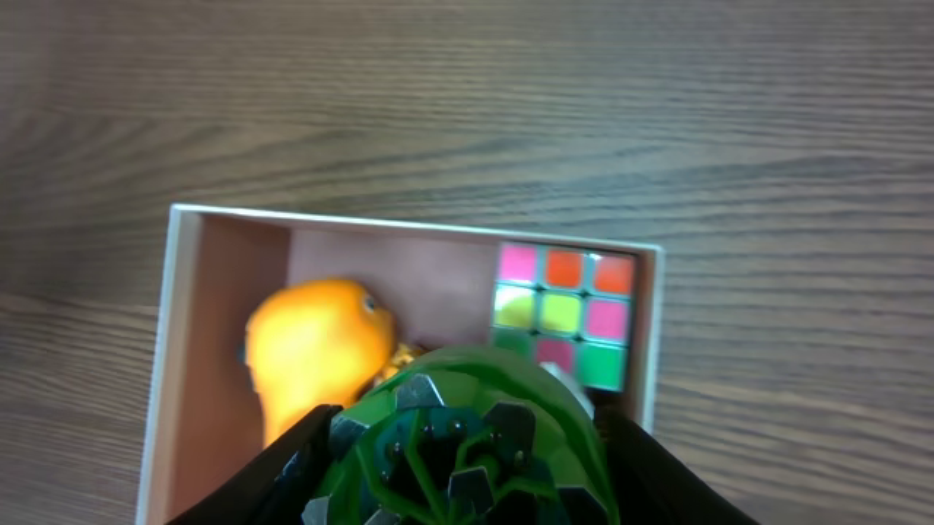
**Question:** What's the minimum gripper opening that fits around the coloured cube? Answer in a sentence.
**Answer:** The width across the coloured cube works out to 16 mm.

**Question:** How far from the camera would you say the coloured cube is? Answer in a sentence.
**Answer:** The estimated depth of the coloured cube from the camera is 196 mm.

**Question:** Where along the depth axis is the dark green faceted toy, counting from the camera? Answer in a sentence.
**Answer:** In camera coordinates, the dark green faceted toy has a depth of 79 mm.

